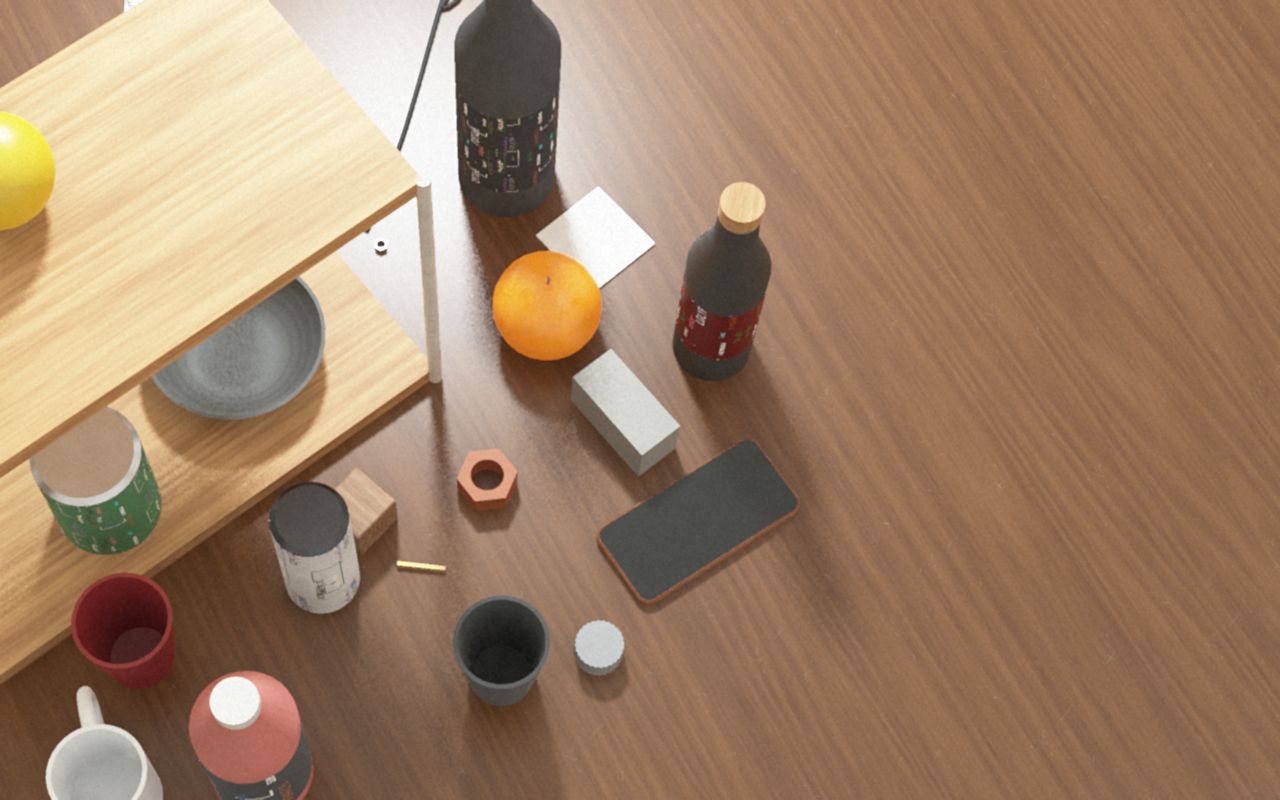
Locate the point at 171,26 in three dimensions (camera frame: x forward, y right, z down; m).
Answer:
(1.413, -0.298, -0.238)

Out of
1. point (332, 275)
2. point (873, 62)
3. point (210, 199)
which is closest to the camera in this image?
point (210, 199)

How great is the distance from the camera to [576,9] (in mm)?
1798

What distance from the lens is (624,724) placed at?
61.84 inches

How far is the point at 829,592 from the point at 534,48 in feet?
1.460

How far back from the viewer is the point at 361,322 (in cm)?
166.1

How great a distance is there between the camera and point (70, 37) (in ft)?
5.774

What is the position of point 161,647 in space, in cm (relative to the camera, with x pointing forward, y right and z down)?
(148.2, -31.9, 16.5)

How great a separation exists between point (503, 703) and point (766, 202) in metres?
0.454

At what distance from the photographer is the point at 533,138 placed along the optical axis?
1.620 m

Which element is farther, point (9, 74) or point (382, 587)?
point (9, 74)

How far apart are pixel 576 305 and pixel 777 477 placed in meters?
0.196

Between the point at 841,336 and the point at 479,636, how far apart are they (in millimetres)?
371

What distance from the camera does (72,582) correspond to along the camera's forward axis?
156.9cm

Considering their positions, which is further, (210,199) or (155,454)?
(155,454)

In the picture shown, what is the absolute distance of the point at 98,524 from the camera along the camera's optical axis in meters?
1.516

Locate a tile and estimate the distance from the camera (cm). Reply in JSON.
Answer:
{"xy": [597, 236], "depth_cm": 171.7}

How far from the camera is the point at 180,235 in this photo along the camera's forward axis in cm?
135.6
